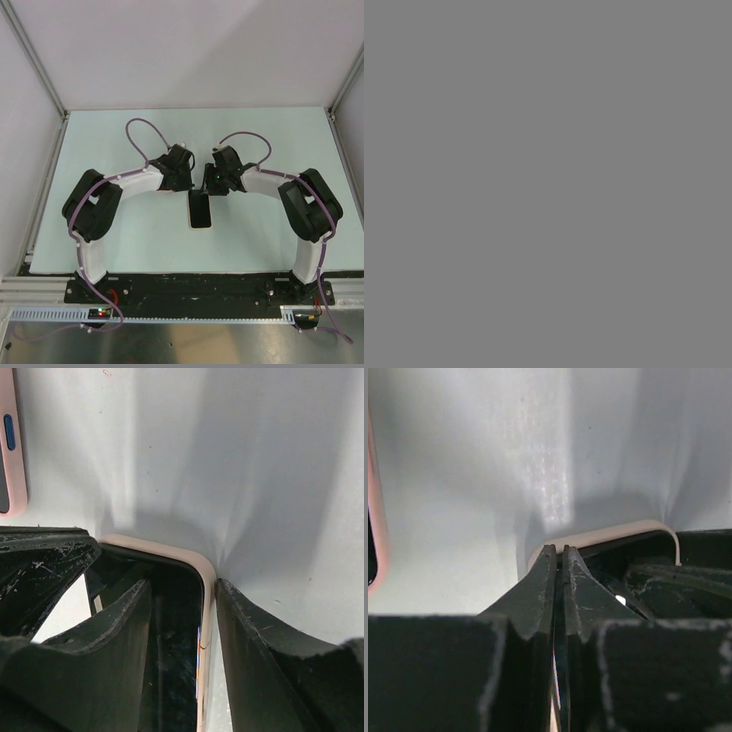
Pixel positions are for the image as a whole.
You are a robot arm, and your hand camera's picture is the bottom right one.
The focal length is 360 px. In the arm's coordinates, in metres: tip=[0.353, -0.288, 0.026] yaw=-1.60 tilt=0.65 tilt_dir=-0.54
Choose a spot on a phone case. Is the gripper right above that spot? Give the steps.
Phone case: at (610, 534)
Spot straight below the gripper: (548, 539)
Offset right in the picture ≈ 0.029 m
Offset up in the picture ≈ 0.000 m
Picture right, in the arm's axes = (cos(yaw), sin(yaw)) = (cos(-1.60), sin(-1.60)) = (-0.029, -1.000)
Picture up, in the arm's axes = (-sin(yaw), cos(yaw)) = (1.000, -0.029)
Move = offset right · picture right + offset up · picture up = 0.029 · (-0.029, -1.000) + 0.000 · (1.000, -0.029) = (-0.001, -0.029) m
Target = tip + move = (0.353, -0.288) + (-0.001, -0.029) = (0.352, -0.317) m
Distance to move = √((-0.001)² + (-0.029)²) = 0.029 m
Lined up (within 0.02 m)? 0.029 ≥ 0.02, so no
